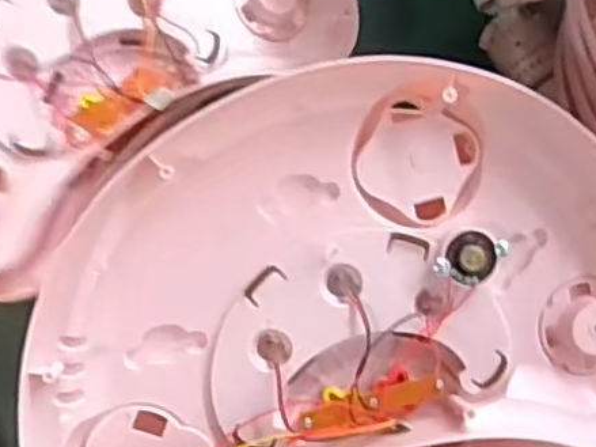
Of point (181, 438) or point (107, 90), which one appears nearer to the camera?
point (181, 438)

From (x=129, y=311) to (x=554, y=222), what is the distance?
0.229 meters

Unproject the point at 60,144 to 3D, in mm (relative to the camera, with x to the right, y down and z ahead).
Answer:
(-144, -46, 523)

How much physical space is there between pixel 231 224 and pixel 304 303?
0.184ft

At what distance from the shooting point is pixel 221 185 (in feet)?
1.394

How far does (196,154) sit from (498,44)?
0.303 m

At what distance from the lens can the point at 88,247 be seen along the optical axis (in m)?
0.404

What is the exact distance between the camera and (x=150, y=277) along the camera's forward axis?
1.387ft

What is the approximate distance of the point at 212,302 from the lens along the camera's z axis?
16.95 inches

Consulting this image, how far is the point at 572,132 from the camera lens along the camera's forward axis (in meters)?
0.418

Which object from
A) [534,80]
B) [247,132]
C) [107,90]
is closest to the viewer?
[247,132]

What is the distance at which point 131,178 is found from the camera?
402mm

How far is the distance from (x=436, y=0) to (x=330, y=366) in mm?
348

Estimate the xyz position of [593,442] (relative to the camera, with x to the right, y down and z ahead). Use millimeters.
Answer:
(154, 113, 405)

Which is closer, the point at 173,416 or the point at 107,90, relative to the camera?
the point at 173,416

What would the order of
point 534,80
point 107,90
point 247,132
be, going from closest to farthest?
point 247,132 < point 107,90 < point 534,80

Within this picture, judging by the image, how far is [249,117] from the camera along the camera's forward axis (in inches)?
16.29

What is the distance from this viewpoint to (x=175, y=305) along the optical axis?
42.7cm

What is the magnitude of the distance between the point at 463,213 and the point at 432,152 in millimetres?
36

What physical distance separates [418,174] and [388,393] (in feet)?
0.384

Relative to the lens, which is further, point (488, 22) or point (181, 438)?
point (488, 22)

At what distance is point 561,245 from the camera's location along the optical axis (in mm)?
436

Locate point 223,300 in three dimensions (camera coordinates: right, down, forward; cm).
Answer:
(-3.8, 4.1, 43.0)
